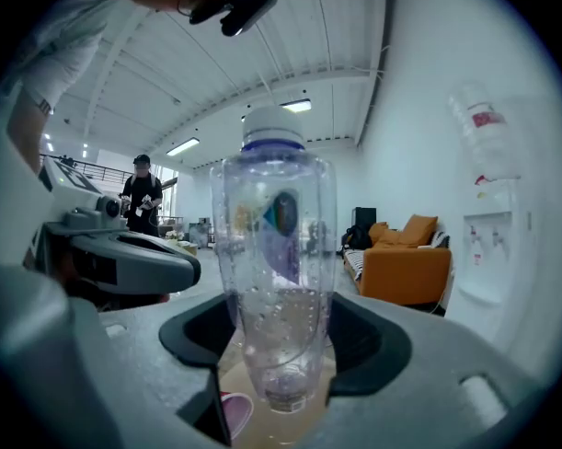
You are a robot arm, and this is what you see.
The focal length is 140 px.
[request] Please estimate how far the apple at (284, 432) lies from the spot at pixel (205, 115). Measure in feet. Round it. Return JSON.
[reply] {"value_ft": null}
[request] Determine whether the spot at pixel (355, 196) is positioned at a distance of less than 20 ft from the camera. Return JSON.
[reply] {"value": true}
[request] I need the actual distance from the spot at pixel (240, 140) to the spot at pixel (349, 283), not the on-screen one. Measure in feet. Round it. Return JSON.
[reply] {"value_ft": 13}
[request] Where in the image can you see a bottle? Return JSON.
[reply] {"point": [277, 282]}
